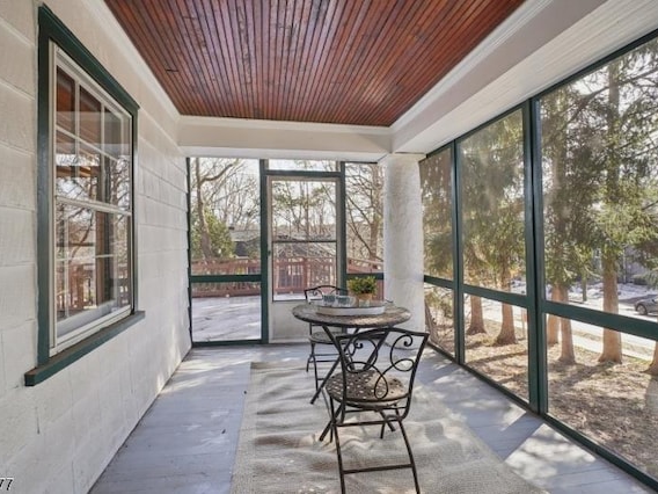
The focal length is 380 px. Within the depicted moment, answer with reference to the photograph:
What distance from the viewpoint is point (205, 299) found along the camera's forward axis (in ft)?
16.4

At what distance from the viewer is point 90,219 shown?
222 cm

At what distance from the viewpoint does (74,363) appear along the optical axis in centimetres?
190

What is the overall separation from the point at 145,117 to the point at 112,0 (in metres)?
1.02

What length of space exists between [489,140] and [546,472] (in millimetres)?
2718

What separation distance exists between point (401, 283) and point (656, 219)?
2.83m

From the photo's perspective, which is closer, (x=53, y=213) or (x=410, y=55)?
(x=53, y=213)

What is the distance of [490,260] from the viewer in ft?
11.9

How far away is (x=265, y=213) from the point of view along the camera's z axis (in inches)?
201

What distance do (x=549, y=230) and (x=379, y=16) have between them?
194 centimetres

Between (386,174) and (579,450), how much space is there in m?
3.44

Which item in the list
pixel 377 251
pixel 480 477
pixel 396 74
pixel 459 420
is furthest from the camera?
pixel 377 251

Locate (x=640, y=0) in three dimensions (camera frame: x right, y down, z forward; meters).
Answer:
(1.51, -1.19, 1.87)

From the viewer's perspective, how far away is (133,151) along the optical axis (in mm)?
2785

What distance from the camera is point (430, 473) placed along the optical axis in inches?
85.6

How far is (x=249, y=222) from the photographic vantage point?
5102 millimetres

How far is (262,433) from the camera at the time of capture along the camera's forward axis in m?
2.61

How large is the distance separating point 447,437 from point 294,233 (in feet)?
10.9

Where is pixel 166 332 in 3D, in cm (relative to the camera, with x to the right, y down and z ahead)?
(-159, 83, 368)

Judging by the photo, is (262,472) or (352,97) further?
(352,97)

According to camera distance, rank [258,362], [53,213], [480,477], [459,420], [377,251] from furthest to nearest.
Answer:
[377,251]
[258,362]
[459,420]
[480,477]
[53,213]

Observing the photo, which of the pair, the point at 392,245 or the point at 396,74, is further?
the point at 392,245

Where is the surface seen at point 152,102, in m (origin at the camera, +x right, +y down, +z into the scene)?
(-1.58, -1.29, 3.36)
